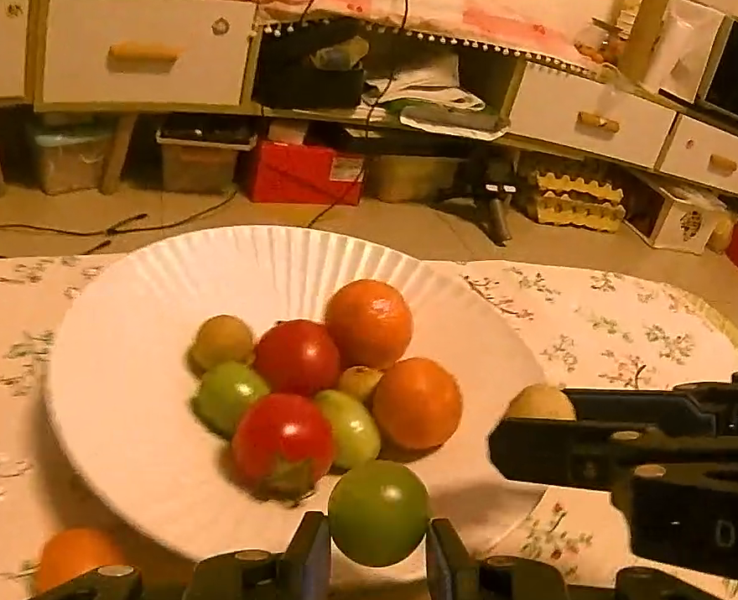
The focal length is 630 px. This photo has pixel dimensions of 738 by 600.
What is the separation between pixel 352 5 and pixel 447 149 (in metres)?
0.399

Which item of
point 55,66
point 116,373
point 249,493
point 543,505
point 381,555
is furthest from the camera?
point 55,66

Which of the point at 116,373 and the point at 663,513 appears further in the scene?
the point at 116,373

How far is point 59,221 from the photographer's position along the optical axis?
39.84 inches

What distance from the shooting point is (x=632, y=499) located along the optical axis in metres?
0.112

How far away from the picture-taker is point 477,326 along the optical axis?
30.6cm

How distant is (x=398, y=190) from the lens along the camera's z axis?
133.4 centimetres

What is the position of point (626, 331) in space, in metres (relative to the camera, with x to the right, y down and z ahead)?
(0.181, 0.018, 0.414)

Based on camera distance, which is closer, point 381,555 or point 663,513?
point 663,513

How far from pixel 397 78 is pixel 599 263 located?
61.2 centimetres

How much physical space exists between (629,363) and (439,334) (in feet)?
0.495

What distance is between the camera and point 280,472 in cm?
20.8

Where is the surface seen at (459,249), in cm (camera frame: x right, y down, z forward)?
(17.7, -10.1, 123.2)

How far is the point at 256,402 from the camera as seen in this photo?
22.4 cm

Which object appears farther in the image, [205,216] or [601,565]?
[205,216]

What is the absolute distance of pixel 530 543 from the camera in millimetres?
242

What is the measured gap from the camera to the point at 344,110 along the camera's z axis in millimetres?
1151

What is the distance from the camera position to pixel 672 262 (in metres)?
1.521

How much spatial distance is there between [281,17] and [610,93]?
0.745m

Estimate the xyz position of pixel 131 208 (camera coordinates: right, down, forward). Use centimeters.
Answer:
(-43.8, -17.9, 109.7)

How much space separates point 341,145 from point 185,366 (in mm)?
1001

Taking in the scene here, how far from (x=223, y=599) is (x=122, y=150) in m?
1.148

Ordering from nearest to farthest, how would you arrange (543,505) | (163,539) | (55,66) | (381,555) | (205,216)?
(381,555), (163,539), (543,505), (55,66), (205,216)
